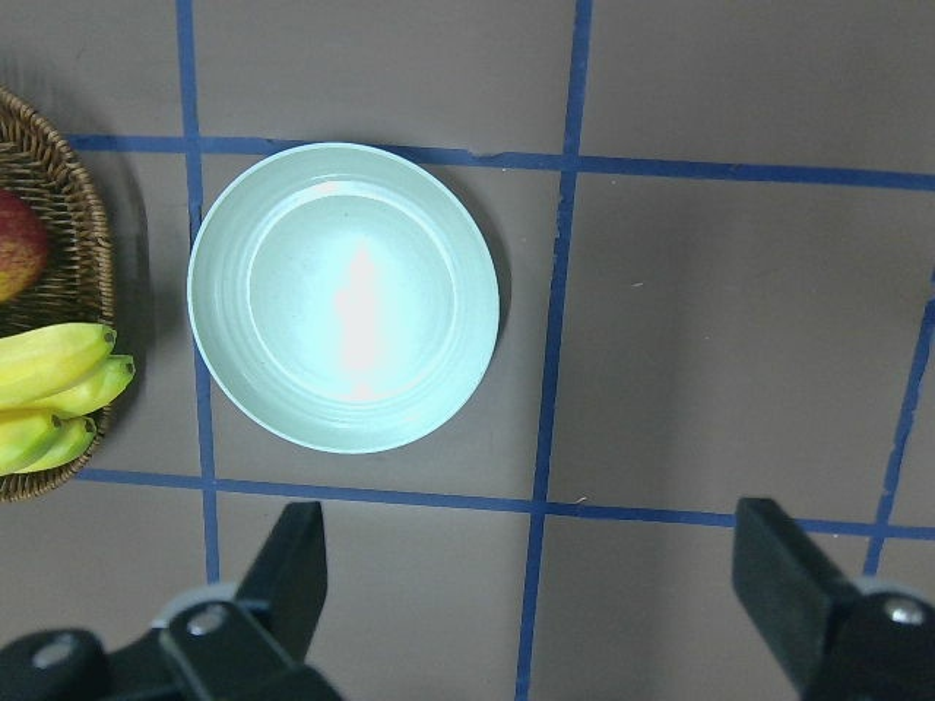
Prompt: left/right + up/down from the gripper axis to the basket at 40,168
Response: Left 29.6 centimetres / up 9.4 centimetres

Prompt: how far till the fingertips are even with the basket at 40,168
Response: 29.0 centimetres

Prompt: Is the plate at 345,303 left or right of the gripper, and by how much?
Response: Left 10.5 centimetres

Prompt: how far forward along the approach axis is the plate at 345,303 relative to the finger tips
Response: 29.2 centimetres

